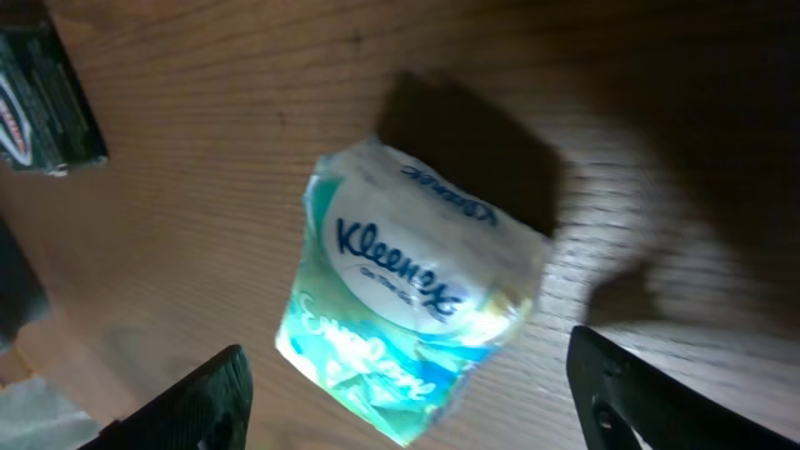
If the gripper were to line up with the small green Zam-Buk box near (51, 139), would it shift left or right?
left
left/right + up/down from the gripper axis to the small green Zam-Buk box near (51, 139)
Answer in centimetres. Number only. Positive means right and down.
(-16, -3)
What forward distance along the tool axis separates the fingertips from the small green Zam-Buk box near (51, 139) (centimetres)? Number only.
11
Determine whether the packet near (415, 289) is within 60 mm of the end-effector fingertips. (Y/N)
Y
